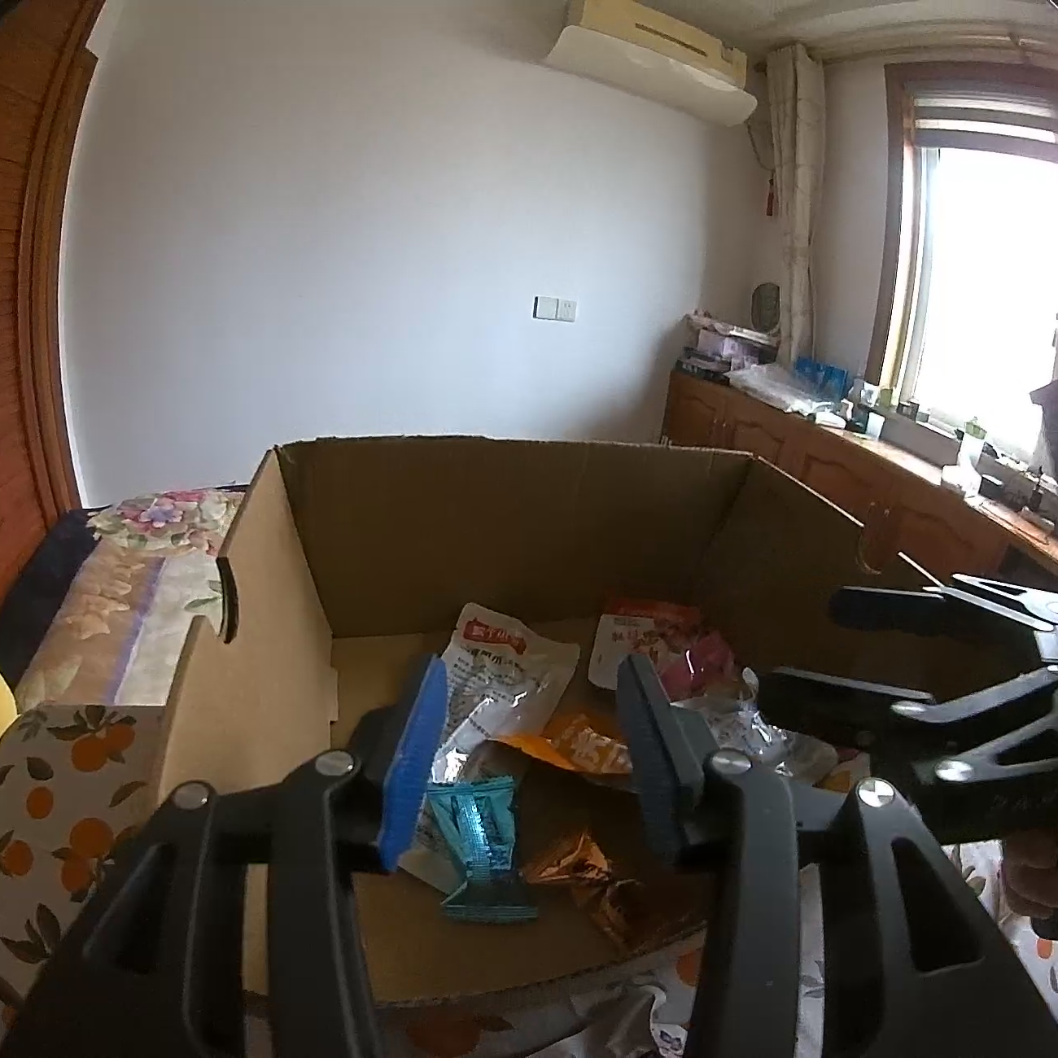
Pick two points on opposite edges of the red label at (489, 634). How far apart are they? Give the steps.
True size ≈ 3.7 cm
Edge pixels: (464, 627), (525, 644)
Size in pixels = √((525 - 464)² + (644 - 627)²) = 63 px
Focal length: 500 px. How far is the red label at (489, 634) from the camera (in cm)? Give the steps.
Distance from the camera = focal length × true size / size in pixels = 500 × 3.7 / 63 = 29.4 cm
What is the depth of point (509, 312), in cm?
171.8
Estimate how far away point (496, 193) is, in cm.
147.2
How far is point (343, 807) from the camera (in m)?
0.069
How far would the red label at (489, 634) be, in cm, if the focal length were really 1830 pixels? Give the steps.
Distance from the camera = focal length × true size / size in pixels = 1830 × 3.7 / 63 = 107.5 cm
